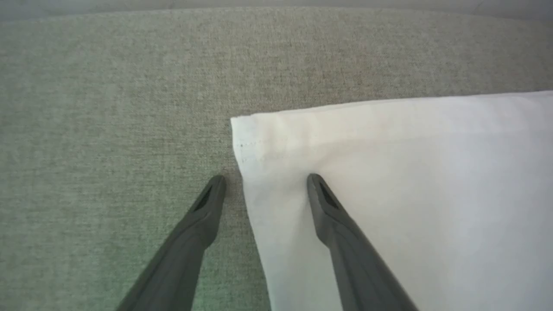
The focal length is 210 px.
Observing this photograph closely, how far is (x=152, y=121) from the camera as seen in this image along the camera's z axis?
11.2 centimetres

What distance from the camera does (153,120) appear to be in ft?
0.37
